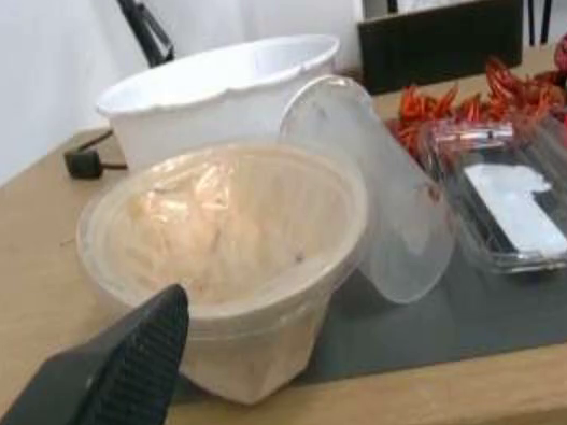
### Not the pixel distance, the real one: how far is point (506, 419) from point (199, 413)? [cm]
14

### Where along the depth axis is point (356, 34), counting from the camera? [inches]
30

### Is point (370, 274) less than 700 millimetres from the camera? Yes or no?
yes

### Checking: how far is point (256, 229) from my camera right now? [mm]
339

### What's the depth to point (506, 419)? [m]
0.21

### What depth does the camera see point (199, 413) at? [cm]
26

